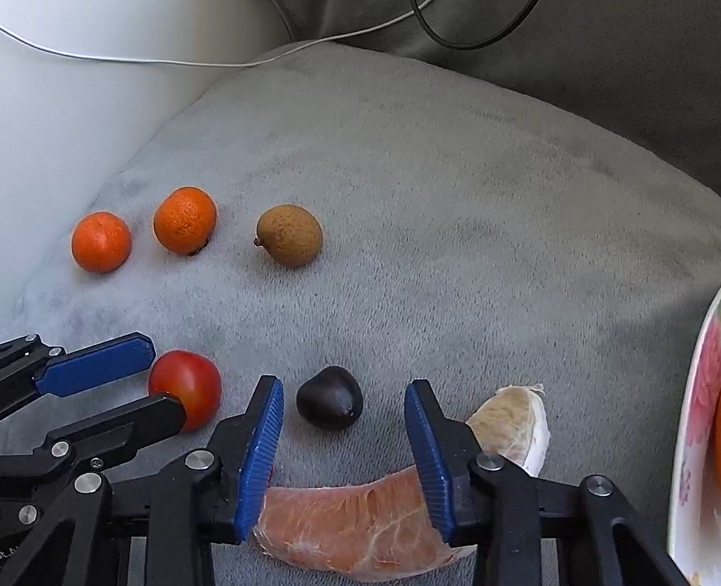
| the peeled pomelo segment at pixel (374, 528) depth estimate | 9.9 cm |
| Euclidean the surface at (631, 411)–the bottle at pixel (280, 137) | not in frame |
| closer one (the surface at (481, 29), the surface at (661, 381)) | the surface at (661, 381) |
